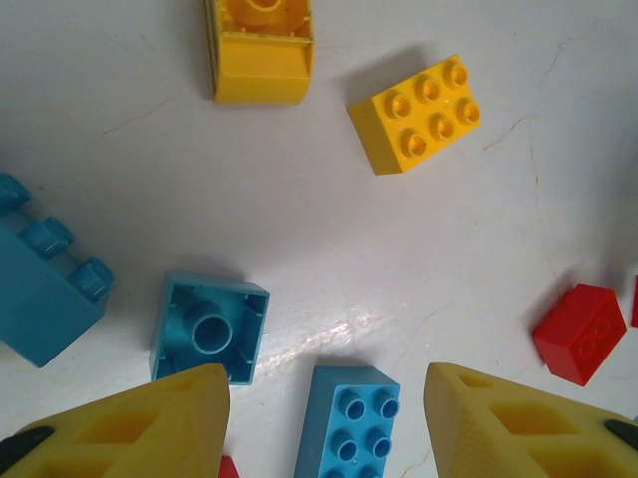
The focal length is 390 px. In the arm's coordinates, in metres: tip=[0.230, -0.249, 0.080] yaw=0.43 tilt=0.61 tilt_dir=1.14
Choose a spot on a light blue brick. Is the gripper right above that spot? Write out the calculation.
Light blue brick: at (348, 423)
Spot straight below the gripper: (268, 337)
Gap right in the picture: about 0.034 m
Gap up in the picture: about -0.042 m
Picture right, in the arm's axes = (cos(yaw), sin(yaw)) = (cos(0.43), sin(0.43)) = (0.909, 0.417)
Picture up, in the arm's axes = (-sin(yaw), cos(yaw)) = (-0.417, 0.909)
Move = gap right * picture right + gap up * picture up = 0.034 * (0.909, 0.417) + (-0.042) * (-0.417, 0.909) = (0.048, -0.024) m
Goal = tip + move = (0.230, -0.249) + (0.048, -0.024) = (0.278, -0.273) m
Distance to move = sqrt(0.048^2 + (-0.024)^2) = 0.054 m
Lined up (within 0.02 m)? 0.054 >= 0.02, so no
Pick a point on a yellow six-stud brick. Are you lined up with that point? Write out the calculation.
Yellow six-stud brick: at (424, 112)
Spot straight below the gripper: (268, 337)
Gap right in the picture: about 0.068 m
Gap up in the picture: about 0.080 m
Picture right, in the arm's axes = (cos(yaw), sin(yaw)) = (cos(0.43), sin(0.43)) = (0.909, 0.417)
Picture up, in the arm's axes = (-sin(yaw), cos(yaw)) = (-0.417, 0.909)
Move = gap right * picture right + gap up * picture up = 0.068 * (0.909, 0.417) + 0.080 * (-0.417, 0.909) = (0.028, 0.101) m
Goal = tip + move = (0.230, -0.249) + (0.028, 0.101) = (0.258, -0.148) m
Distance to move = sqrt(0.028^2 + 0.101^2) = 0.105 m
Lined up (within 0.02 m)? 0.105 >= 0.02, so no
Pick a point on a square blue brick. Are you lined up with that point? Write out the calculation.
Square blue brick: at (210, 330)
Spot straight below the gripper: (268, 337)
Gap right in the picture: about -0.017 m
Gap up in the picture: about 0.003 m
Picture right, in the arm's axes = (cos(yaw), sin(yaw)) = (cos(0.43), sin(0.43)) = (0.909, 0.417)
Picture up, in the arm's axes = (-sin(yaw), cos(yaw)) = (-0.417, 0.909)
Move = gap right * picture right + gap up * picture up = -0.017 * (0.909, 0.417) + 0.003 * (-0.417, 0.909) = (-0.017, -0.004) m
Goal = tip + move = (0.230, -0.249) + (-0.017, -0.004) = (0.213, -0.253) m
Distance to move = sqrt((-0.017)^2 + (-0.004)^2) = 0.017 m
Lined up (within 0.02 m)? 0.017 < 0.02, so yes
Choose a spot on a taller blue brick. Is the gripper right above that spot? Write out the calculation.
Taller blue brick: at (40, 314)
Spot straight below the gripper: (268, 337)
Gap right in the picture: about -0.061 m
Gap up in the picture: about 0.017 m
Picture right, in the arm's axes = (cos(yaw), sin(yaw)) = (cos(0.43), sin(0.43)) = (0.909, 0.417)
Picture up, in the arm's axes = (-sin(yaw), cos(yaw)) = (-0.417, 0.909)
Move = gap right * picture right + gap up * picture up = -0.061 * (0.909, 0.417) + 0.017 * (-0.417, 0.909) = (-0.063, -0.010) m
Goal = tip + move = (0.230, -0.249) + (-0.063, -0.010) = (0.167, -0.259) m
Distance to move = sqrt((-0.063)^2 + (-0.010)^2) = 0.064 m
Lined up (within 0.02 m)? 0.064 >= 0.02, so no
